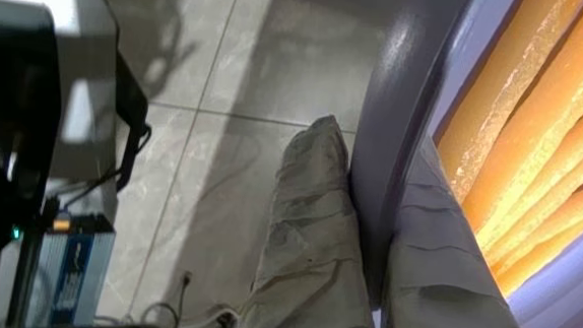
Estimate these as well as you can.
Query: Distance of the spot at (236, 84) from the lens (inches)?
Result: 48.0 in
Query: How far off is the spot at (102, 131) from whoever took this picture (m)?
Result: 0.844 m
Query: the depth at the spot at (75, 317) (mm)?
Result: 899 mm
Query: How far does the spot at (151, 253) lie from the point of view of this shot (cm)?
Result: 129.8 cm
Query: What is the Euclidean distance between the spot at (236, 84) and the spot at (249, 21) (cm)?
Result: 11.9 cm
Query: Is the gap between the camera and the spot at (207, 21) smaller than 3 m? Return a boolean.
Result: true
